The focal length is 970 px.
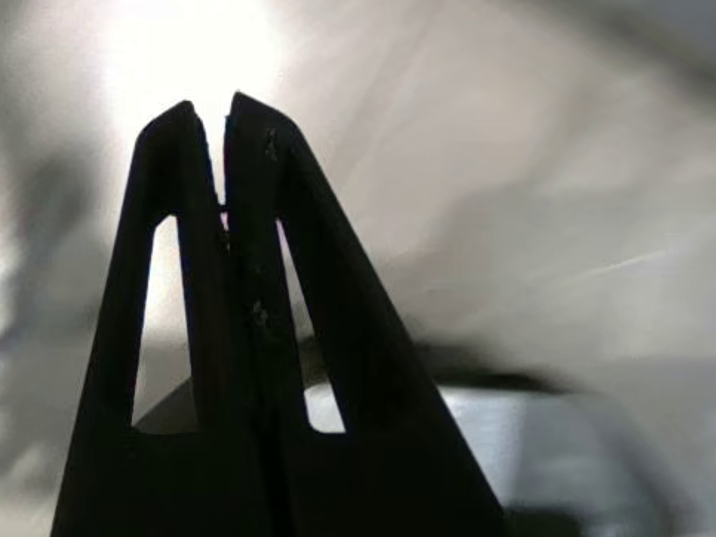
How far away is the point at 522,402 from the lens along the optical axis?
0.854 metres

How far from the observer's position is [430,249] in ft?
3.365

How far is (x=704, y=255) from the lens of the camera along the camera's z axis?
111.1 cm

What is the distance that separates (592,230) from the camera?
3.519 feet

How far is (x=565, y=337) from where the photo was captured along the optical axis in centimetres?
110.2
